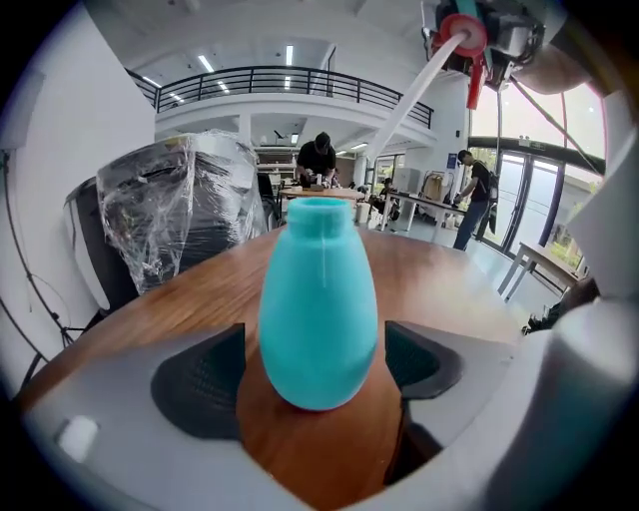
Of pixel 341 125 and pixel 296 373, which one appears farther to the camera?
pixel 341 125

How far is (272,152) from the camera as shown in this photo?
3.42 meters

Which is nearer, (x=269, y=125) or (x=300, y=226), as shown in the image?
(x=300, y=226)

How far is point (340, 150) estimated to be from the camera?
4413 millimetres

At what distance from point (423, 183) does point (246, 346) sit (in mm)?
4812

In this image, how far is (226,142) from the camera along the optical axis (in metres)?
0.34

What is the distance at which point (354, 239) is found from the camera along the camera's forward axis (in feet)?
0.26

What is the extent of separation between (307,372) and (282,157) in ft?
14.35

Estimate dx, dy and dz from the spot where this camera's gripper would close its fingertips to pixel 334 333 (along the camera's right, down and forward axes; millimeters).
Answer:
(0, -13, -41)

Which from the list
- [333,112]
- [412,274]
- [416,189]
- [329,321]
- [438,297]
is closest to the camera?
[329,321]

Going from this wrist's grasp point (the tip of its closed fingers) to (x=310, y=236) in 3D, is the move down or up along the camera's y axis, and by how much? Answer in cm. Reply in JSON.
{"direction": "up", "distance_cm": 6.0}

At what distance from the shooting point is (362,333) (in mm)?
74

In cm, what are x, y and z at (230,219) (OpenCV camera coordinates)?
(-27.4, -9.8, 42.4)

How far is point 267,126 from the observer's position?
3.08m

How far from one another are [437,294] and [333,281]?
25.0 cm

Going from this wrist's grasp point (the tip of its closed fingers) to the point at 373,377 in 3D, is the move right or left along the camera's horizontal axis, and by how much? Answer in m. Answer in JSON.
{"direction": "right", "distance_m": 0.043}

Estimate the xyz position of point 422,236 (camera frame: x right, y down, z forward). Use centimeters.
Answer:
(201.4, -28.6, 259.3)

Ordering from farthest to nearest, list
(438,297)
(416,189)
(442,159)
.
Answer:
(416,189)
(442,159)
(438,297)

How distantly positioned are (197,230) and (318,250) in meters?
0.47

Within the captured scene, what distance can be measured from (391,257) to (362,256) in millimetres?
282

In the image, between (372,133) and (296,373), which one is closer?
(296,373)

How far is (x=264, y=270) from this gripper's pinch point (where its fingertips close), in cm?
17.8

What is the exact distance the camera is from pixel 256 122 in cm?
278.3

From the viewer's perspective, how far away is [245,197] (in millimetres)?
479

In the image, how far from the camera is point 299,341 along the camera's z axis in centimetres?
6.9

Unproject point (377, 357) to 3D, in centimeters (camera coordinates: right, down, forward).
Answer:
(6.0, 11.0, 13.0)

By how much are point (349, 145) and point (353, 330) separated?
5.48m
